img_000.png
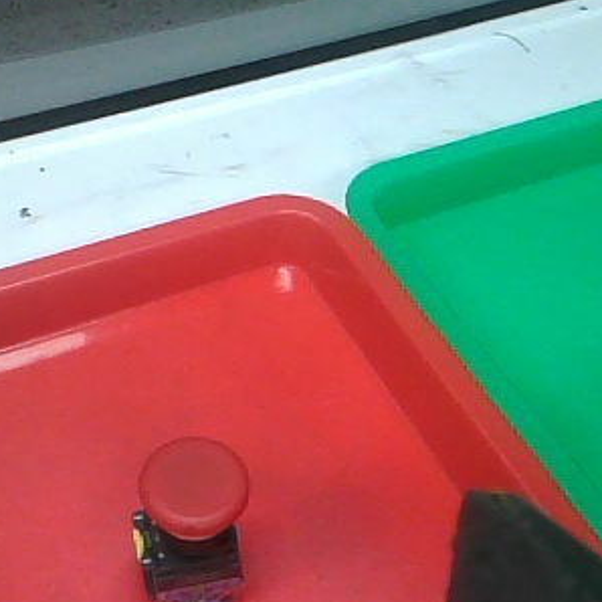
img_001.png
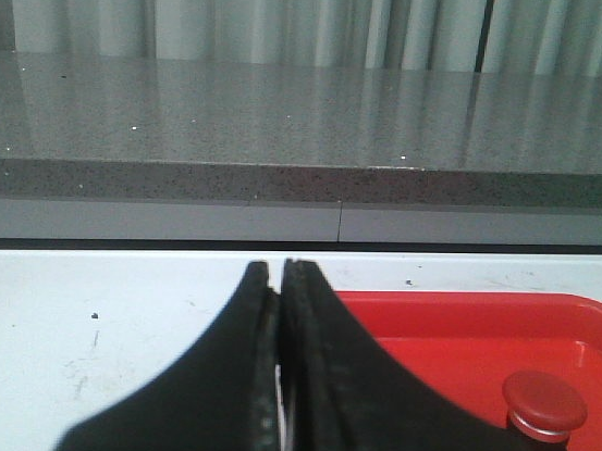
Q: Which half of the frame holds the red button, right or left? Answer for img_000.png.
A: left
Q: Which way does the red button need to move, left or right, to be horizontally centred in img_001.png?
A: left
